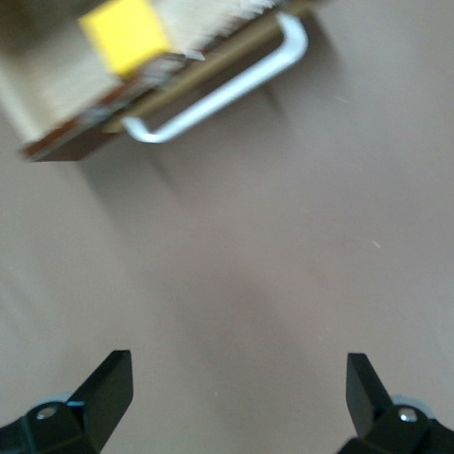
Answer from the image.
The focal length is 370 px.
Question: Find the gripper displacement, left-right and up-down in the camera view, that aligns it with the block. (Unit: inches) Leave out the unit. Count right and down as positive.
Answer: (-4.0, -7.9)

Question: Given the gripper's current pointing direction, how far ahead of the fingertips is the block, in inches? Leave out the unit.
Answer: 6.0

